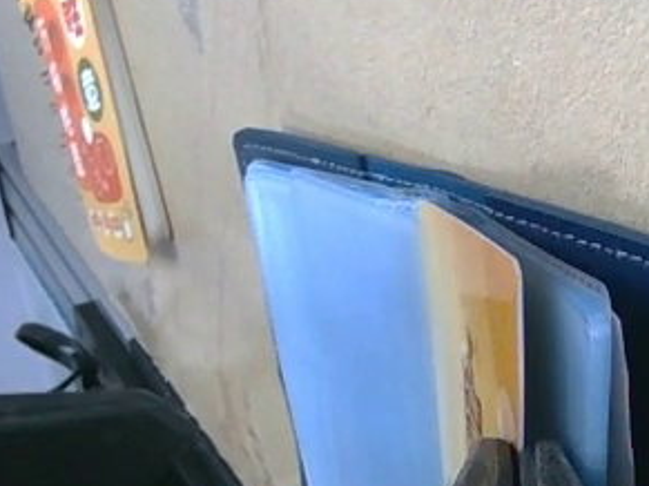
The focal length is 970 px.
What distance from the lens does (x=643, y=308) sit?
128 mm

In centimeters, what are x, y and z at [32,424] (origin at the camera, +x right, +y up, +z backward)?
(-5.0, -3.2, -18.0)

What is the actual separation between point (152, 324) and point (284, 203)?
9.03 inches

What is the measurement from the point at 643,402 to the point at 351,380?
0.309 ft

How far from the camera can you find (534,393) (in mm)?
139

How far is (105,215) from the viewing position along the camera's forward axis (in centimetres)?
39.8

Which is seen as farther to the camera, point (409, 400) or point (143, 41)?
point (143, 41)

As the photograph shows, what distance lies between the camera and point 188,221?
34.4 cm

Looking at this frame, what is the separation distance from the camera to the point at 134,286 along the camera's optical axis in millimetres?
444

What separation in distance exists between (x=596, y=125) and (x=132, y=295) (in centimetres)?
34.2

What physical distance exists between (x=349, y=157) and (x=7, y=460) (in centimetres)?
8.7

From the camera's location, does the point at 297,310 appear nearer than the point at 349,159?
No

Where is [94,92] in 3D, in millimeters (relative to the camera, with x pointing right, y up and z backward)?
(-77, 51, -370)

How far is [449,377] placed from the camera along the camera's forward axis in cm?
17.2

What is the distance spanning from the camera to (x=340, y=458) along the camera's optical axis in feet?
0.77

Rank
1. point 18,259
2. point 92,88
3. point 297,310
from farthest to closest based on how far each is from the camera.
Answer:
point 18,259 > point 92,88 > point 297,310

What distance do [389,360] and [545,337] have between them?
0.07 m

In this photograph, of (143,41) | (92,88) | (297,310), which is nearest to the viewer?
(297,310)

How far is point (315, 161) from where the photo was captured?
0.22 meters

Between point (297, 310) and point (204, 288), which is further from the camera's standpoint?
point (204, 288)

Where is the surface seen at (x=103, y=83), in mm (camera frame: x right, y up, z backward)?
(-72, 53, -362)

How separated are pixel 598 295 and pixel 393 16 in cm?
8.1

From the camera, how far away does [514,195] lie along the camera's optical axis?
16.0 centimetres
